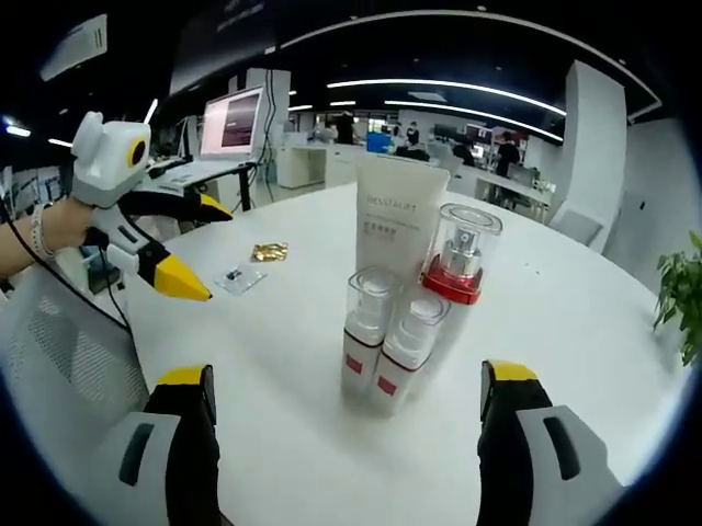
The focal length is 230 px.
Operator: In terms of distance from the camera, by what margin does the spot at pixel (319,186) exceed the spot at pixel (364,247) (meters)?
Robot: Around 3.495m
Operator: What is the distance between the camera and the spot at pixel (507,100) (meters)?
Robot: Around 3.070m
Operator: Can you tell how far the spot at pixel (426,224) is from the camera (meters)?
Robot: Around 0.130m
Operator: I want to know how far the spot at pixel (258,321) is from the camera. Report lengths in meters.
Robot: Around 0.260m
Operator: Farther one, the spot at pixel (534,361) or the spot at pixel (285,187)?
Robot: The spot at pixel (285,187)
